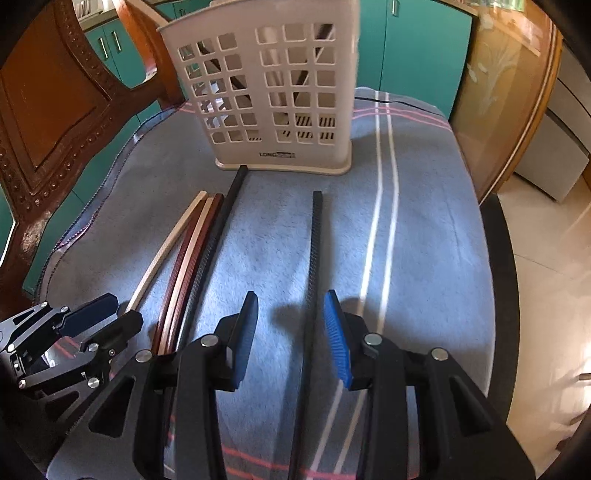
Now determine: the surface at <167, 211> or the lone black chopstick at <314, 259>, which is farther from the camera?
The surface at <167, 211>.
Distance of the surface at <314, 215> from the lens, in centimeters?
Approx. 15.2cm.
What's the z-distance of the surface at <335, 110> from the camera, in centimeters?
Approx. 12.8cm.
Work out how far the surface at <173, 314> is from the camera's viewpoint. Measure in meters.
Approx. 0.124m.
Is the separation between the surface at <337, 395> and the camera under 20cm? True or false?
True.
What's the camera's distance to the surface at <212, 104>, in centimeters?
Approx. 14.1cm.
